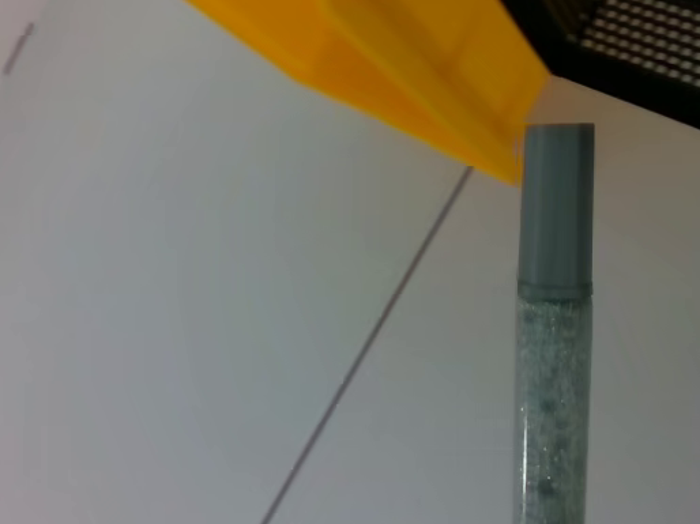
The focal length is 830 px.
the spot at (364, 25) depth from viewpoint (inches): 9.5
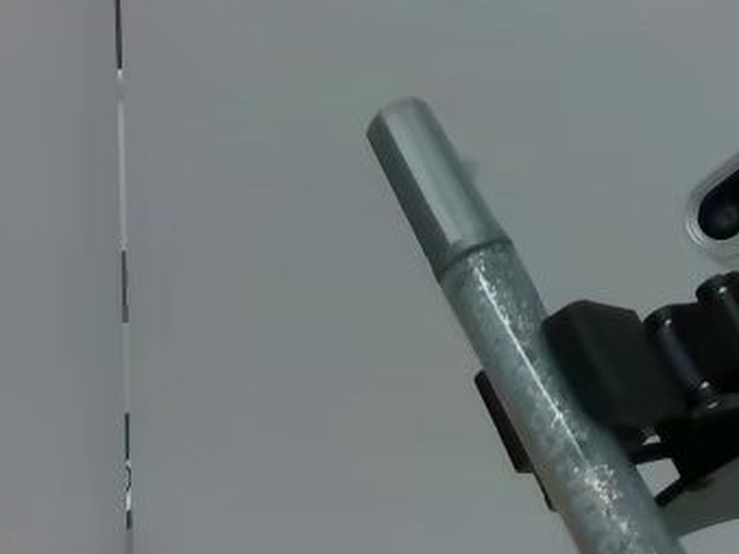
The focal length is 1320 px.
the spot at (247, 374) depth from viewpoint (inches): 31.2
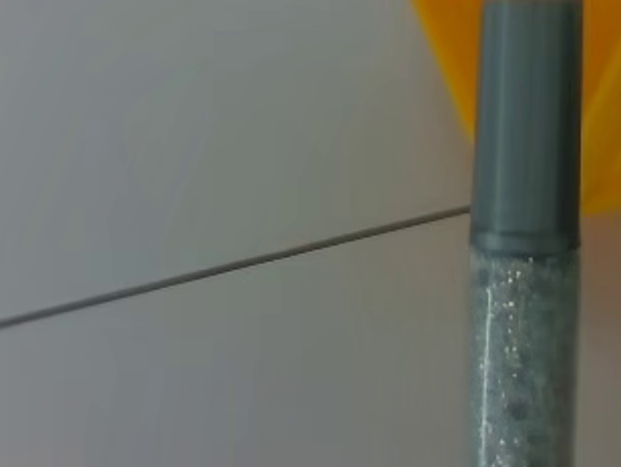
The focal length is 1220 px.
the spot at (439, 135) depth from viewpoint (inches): 18.8
